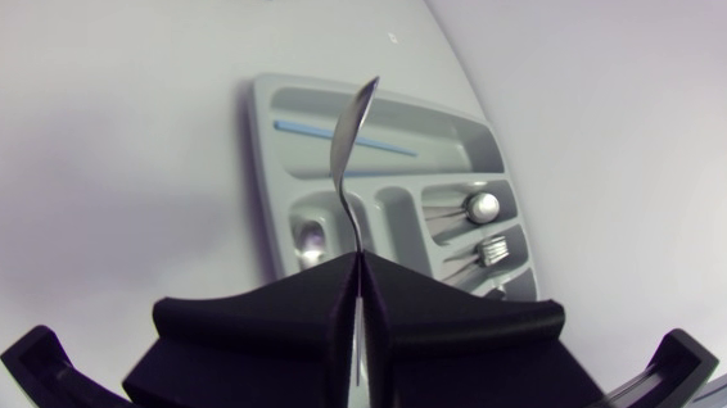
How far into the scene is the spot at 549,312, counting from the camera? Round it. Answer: roughly 4 cm
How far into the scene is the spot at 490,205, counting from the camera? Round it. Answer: roughly 38 cm
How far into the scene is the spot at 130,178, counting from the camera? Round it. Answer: roughly 14 cm
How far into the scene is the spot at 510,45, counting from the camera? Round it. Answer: roughly 51 cm
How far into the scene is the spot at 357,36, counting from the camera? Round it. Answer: roughly 34 cm
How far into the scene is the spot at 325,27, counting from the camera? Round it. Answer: roughly 30 cm
